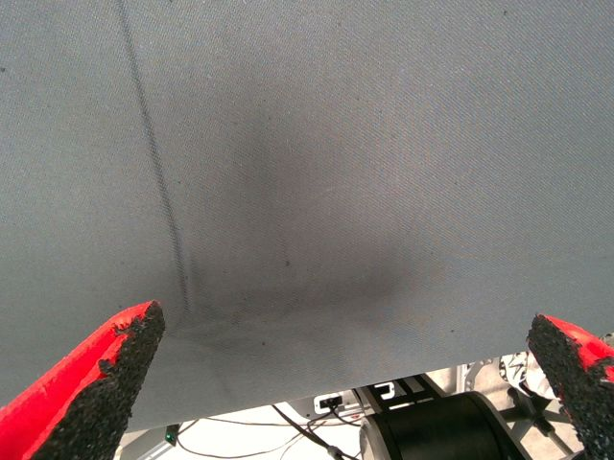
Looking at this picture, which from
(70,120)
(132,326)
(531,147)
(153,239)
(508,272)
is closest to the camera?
(132,326)

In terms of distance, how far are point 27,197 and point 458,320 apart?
0.697 feet

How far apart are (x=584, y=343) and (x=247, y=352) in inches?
5.75

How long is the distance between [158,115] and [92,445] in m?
0.115

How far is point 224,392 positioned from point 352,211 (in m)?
0.115

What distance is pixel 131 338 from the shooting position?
0.081m

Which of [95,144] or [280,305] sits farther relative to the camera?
[280,305]

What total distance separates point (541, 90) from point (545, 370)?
13.9 cm

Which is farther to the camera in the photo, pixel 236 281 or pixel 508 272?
pixel 508 272

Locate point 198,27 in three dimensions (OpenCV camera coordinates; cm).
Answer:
(-4.2, -7.6, 13.6)

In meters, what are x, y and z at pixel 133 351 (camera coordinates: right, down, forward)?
(-0.039, 0.026, 0.081)

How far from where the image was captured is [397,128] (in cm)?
16.4

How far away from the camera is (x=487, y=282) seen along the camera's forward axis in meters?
0.203

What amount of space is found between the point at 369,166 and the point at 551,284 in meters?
0.134

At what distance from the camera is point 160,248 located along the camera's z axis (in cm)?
16.1

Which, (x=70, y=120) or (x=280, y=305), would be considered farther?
(x=280, y=305)

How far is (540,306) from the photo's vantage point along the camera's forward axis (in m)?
0.216

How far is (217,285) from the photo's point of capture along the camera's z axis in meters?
0.172

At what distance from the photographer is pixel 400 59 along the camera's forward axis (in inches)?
6.09

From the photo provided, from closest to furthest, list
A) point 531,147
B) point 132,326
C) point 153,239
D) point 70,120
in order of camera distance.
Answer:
1. point 132,326
2. point 70,120
3. point 153,239
4. point 531,147

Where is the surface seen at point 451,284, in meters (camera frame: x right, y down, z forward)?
(0.074, 0.027, 0.199)

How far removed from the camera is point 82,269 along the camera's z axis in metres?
0.157

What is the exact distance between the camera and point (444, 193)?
0.180 metres
